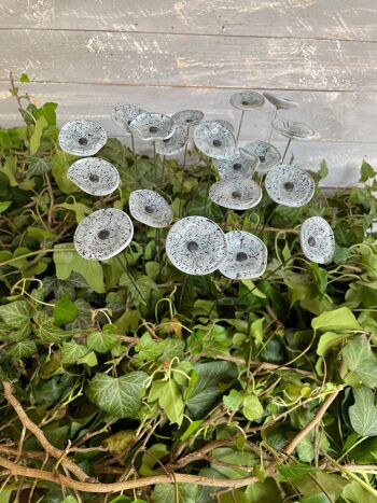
(1) What's the glass flower ornament at (196, 246)'s width? (in cm)
Solution: 6.5 cm
